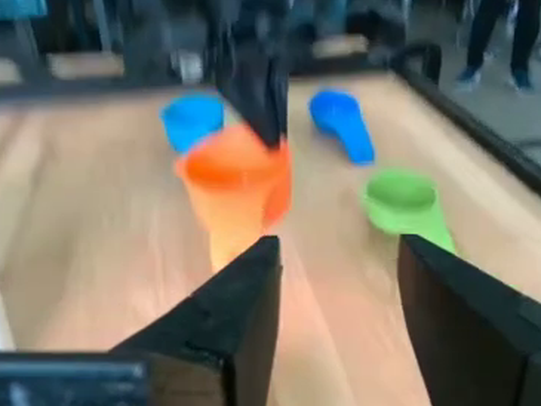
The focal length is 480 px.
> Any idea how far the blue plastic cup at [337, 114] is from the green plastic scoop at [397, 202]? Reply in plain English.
Taking depth into account, the blue plastic cup at [337, 114] and the green plastic scoop at [397, 202] are 0.160 metres apart.
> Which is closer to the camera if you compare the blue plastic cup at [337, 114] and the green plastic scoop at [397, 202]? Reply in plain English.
Of the blue plastic cup at [337, 114] and the green plastic scoop at [397, 202], the camera is closer to the green plastic scoop.
